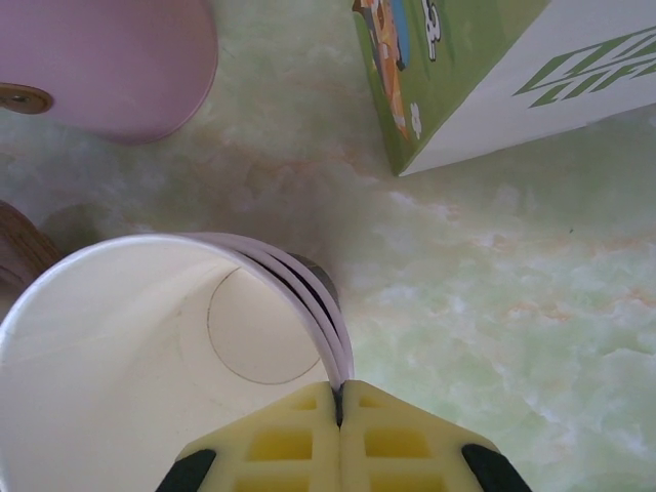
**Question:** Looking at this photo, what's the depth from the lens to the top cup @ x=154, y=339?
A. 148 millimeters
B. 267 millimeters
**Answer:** A

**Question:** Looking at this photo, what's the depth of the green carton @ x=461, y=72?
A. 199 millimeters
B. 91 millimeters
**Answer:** B

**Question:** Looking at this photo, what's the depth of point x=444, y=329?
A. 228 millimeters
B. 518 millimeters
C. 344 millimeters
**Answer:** A

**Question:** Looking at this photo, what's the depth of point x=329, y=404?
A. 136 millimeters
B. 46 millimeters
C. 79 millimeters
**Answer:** C

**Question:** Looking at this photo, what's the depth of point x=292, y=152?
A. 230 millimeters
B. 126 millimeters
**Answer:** A

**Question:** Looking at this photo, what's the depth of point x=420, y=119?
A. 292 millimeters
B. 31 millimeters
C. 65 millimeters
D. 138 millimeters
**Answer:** D

